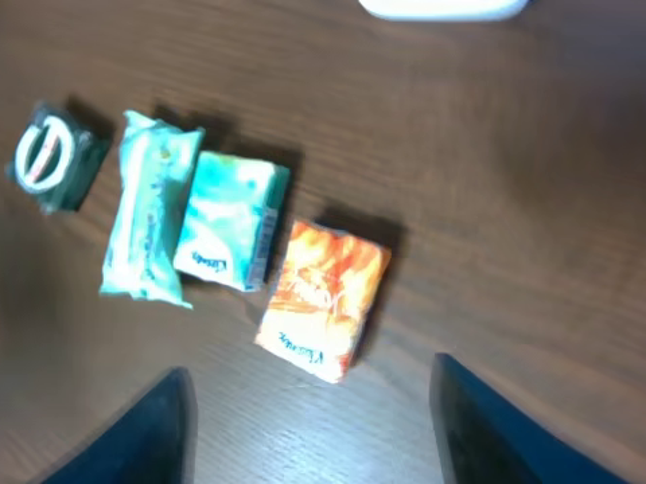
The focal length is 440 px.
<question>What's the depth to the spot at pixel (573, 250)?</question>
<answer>~21.6 cm</answer>
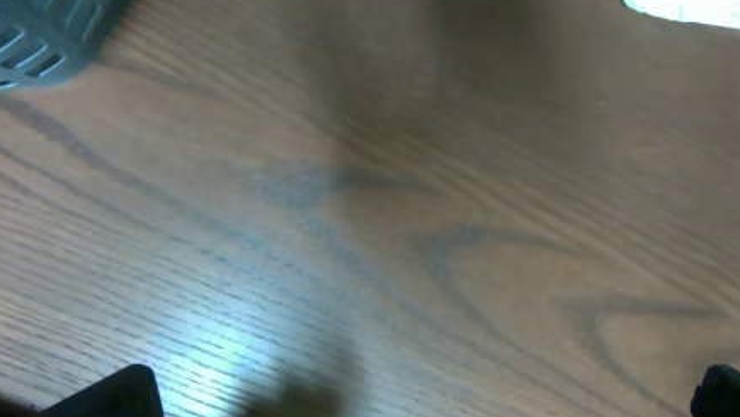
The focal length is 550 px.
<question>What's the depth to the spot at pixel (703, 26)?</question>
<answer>~36.6 cm</answer>
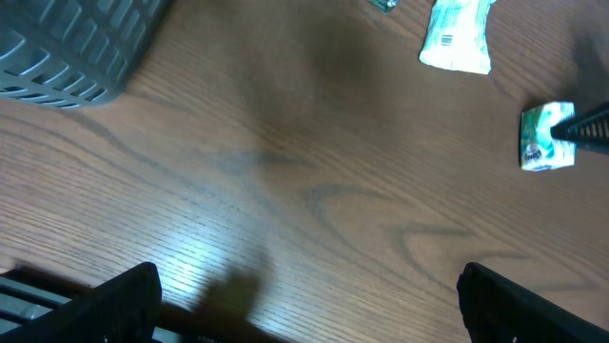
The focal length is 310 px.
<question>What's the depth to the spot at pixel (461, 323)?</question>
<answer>~37.2 cm</answer>
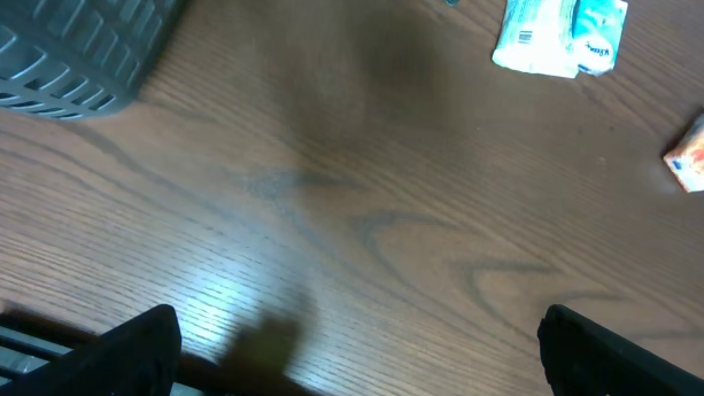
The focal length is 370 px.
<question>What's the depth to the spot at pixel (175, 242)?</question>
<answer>~30.9 cm</answer>
